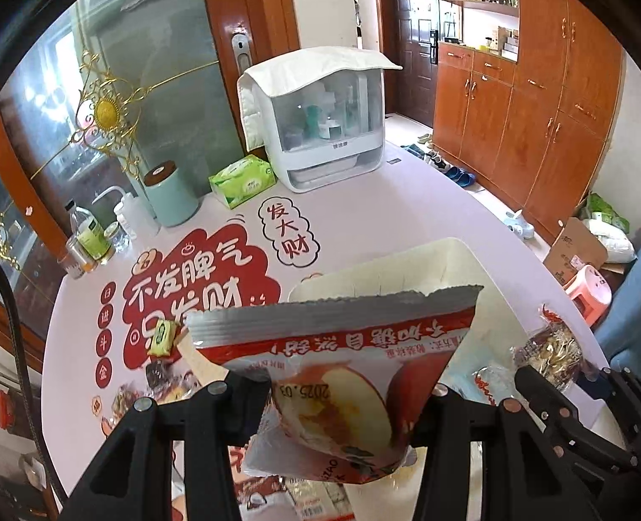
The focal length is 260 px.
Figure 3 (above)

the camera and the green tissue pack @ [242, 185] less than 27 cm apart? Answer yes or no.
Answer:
No
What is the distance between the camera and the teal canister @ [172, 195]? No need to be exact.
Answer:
Estimated at 48 cm.
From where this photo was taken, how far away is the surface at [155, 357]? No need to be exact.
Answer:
The camera is 32 cm from the surface at [155, 357].
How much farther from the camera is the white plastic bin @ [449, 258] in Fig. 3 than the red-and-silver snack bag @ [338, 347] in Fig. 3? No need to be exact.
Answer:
It's 25 cm farther away.
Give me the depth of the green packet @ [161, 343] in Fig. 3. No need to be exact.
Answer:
It's about 32 cm away.
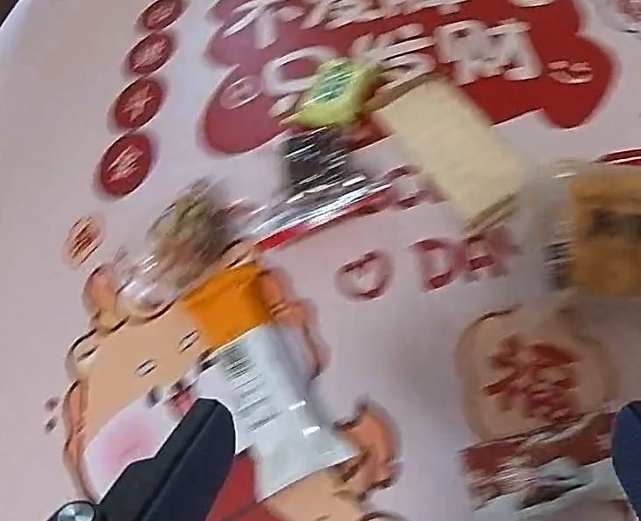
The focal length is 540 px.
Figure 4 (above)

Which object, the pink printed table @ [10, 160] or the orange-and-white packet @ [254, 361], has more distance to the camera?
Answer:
The pink printed table, it's more distant.
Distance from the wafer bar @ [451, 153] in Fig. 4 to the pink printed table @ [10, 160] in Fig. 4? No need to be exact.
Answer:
The distance is about 38 cm.
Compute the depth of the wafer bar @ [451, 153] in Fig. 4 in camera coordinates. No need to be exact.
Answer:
31 cm, roughly.
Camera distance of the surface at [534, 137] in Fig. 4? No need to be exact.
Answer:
Close to 31 cm.
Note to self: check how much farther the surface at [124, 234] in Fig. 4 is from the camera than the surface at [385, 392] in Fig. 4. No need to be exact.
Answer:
Close to 9 cm.
